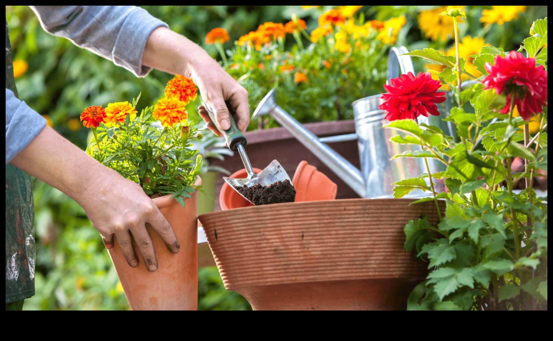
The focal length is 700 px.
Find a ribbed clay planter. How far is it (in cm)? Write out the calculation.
Pixel: (318, 253)
Endpoints: (212, 252), (426, 263)
Apparent size = √((426 - 212)² + (263 - 252)²) = 214 px
True size ≈ 26.4 cm
Depth = focal length · true size / apparent size = 700 · 26.4 / 214 = 86.4 cm
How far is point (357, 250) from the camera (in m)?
0.852
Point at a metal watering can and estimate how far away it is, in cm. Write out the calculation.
Pixel: (366, 139)
Endpoints: (252, 116), (453, 134)
Apparent size = √((453 - 252)² + (134 - 116)²) = 202 px
True size ≈ 37.4 cm
Depth = focal length · true size / apparent size = 700 · 37.4 / 202 = 129.6 cm
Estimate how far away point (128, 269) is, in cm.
96.5
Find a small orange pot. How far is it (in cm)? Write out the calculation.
Pixel: (170, 264)
Endpoints: (148, 309), (198, 177)
Apparent size = √((198 - 148)² + (309 - 177)²) = 141 px
True size ≈ 19.5 cm
Depth = focal length · true size / apparent size = 700 · 19.5 / 141 = 96.8 cm
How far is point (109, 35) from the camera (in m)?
1.168
